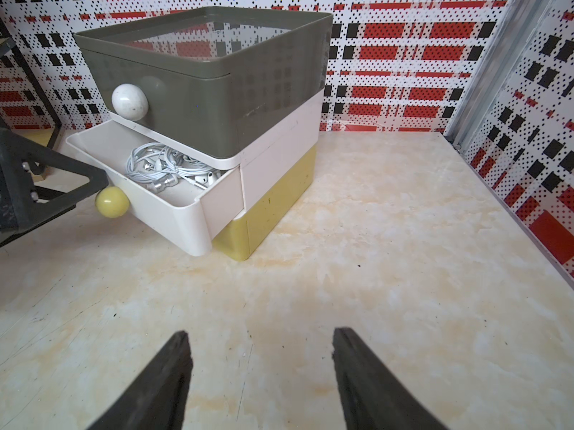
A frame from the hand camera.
If you stood in front of the camera looking at it, would the white ball knob at (130, 102) be on your left?
no

Someone who gets it wrong says the yellow ball knob at (111, 199) is on which side of the gripper in the camera view, left or right?
right

Which side should I shove the yellow ball knob at (111, 199) from, left or right, so it slides out of the frame across the closer side edge?
right

